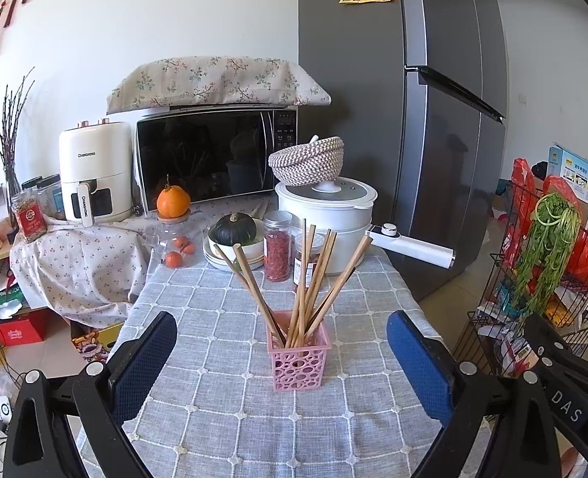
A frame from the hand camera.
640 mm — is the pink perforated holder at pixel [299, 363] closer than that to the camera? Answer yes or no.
Yes
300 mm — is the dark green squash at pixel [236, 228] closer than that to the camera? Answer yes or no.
No
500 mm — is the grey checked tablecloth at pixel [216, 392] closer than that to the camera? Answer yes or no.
Yes
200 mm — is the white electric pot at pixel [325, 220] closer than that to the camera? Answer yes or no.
No
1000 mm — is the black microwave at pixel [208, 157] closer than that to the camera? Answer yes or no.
Yes
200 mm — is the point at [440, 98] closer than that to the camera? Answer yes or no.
No
